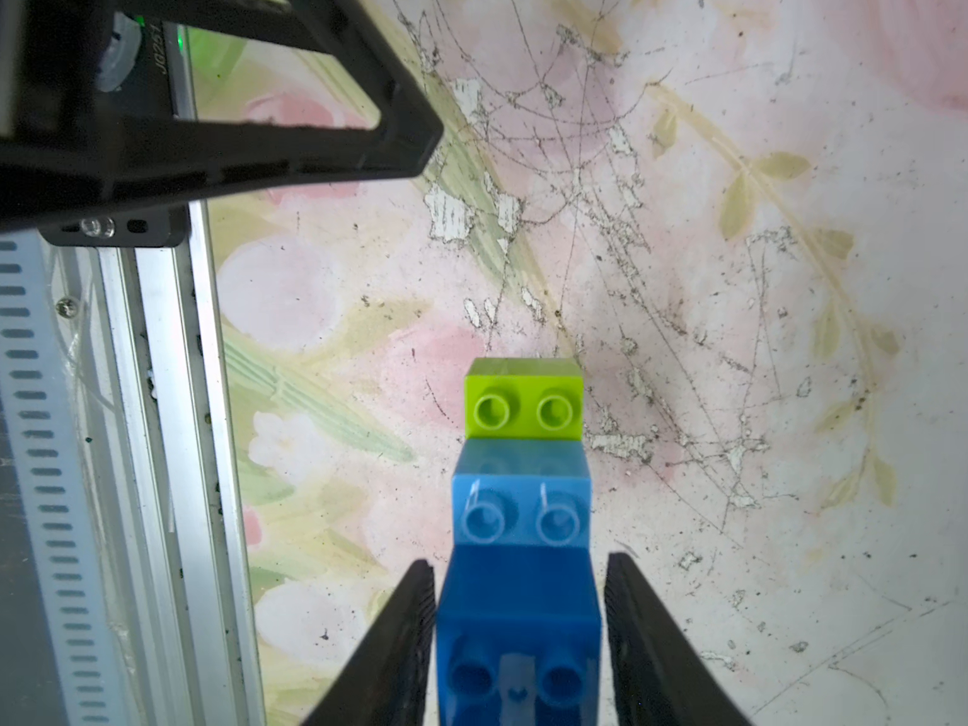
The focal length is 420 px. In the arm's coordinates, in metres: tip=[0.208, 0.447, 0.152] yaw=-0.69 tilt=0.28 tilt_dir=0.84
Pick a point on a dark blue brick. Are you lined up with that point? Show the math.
Dark blue brick: at (518, 612)
Where the gripper would land: (517, 581)
Error right in the picture ~ 0.001 m
Error up in the picture ~ 0.006 m, after correcting for the viewing angle (in raw pixels, the point is below the landing spot)
Picture right, in the arm's axes = (cos(yaw), sin(yaw)) = (cos(-0.69), sin(-0.69)) = (0.771, -0.637)
Picture up, in the arm's axes = (-sin(yaw), cos(yaw)) = (0.637, 0.771)
Move = error right * picture right + error up * picture up = 0.001 * (0.771, -0.637) + 0.006 * (0.637, 0.771) = (0.005, 0.004) m
New position = tip + move = (0.208, 0.447) + (0.005, 0.004) = (0.213, 0.451) m
Distance to move = sqrt(0.005**2 + 0.004**2) = 0.006 m
Lined up (within 0.02 m)? 0.006 < 0.02, so yes
